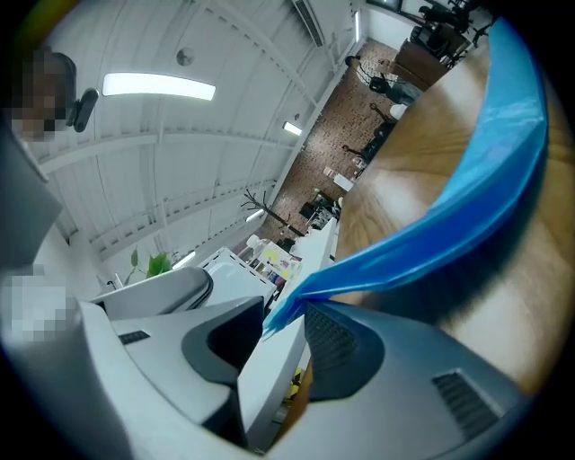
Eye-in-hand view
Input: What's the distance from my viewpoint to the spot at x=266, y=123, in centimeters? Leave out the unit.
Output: 261.1
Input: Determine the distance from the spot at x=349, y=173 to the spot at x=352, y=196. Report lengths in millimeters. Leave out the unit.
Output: 4103
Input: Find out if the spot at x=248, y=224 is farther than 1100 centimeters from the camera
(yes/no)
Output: No
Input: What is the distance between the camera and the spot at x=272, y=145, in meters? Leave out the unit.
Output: 3.191
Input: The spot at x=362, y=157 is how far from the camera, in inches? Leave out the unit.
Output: 114.0
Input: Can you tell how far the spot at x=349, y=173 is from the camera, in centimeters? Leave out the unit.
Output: 387.0
